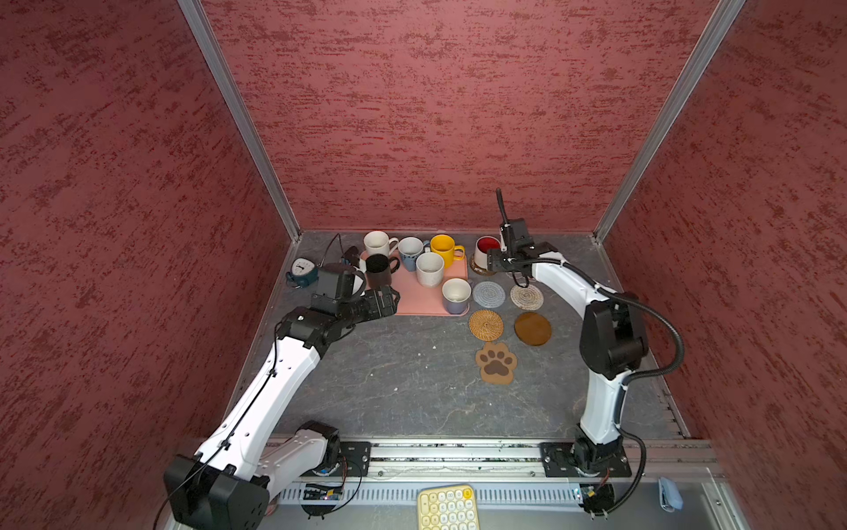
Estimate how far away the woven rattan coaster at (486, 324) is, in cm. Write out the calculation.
Opposite edges: (474, 336), (497, 313)
Physical span ≈ 10.4 cm
Span in the image = √((497 − 474)² + (336 − 313)²) = 33 px
Focal length ≈ 320 px
Depth = focal length × physical span / span in the image = 320 × 10.4 / 33 = 100.8 cm
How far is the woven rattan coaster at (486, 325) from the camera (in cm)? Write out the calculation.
Opposite edges: (474, 313), (498, 337)
Physical span ≈ 10.0 cm
Span in the image = √((498 − 474)² + (337 − 313)²) = 34 px
Depth = focal length × physical span / span in the image = 320 × 10.0 / 34 = 94.1 cm
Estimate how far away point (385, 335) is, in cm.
97.1
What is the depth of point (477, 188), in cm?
110.2
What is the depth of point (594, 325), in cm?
52.7
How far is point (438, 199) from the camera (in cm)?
114.6
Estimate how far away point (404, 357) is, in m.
0.927
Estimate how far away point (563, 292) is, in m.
0.628
